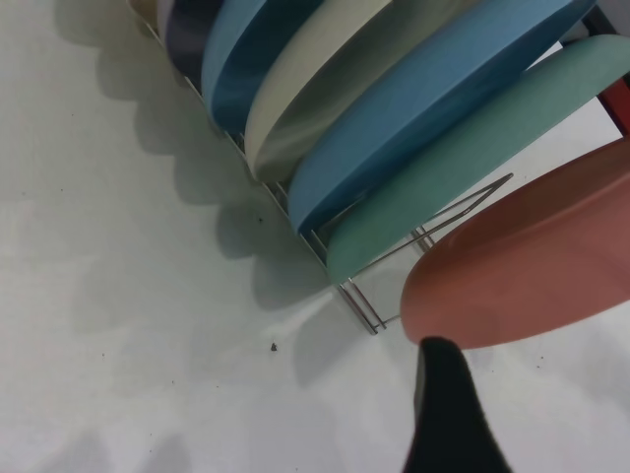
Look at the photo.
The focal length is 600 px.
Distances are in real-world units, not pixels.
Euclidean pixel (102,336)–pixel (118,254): 0.04 m.
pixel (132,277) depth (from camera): 0.32 m.
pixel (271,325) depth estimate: 0.36 m.
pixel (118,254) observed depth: 0.32 m.
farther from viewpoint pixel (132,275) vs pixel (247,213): Pixel (247,213).
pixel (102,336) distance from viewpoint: 0.31 m.
